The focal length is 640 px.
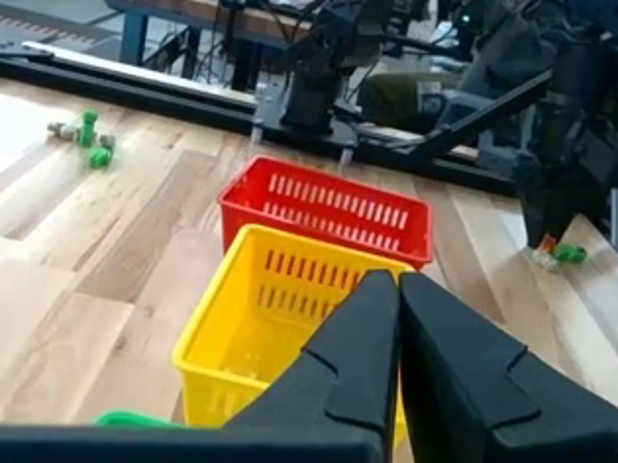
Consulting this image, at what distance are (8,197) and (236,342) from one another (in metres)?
0.228

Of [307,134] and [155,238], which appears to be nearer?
[155,238]

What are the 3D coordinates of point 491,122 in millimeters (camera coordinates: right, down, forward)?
(215, -128, 730)

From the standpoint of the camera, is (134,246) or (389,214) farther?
(389,214)

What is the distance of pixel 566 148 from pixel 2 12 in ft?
15.241

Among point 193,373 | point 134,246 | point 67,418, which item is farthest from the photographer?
point 134,246

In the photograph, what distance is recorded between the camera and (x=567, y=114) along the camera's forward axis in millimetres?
576

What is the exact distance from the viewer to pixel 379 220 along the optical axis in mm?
529

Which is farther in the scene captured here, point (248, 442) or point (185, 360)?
point (185, 360)

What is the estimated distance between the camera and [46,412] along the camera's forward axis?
12.56 inches

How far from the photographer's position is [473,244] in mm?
620

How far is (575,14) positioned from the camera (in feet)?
1.831

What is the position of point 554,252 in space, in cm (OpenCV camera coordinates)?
(25.1, 2.1, 63.8)

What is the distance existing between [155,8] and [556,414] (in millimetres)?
1809

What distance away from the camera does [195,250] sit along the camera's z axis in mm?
491

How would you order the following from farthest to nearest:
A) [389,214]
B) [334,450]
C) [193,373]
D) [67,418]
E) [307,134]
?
[307,134], [389,214], [67,418], [193,373], [334,450]

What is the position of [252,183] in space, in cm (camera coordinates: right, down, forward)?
(-4.5, -4.0, 52.0)

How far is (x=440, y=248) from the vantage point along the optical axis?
598mm

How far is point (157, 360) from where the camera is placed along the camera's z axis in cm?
37.0

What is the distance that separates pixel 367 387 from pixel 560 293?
550mm

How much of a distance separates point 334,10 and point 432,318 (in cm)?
66.4

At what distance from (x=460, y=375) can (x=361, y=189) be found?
0.460 metres

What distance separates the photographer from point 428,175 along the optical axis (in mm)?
768
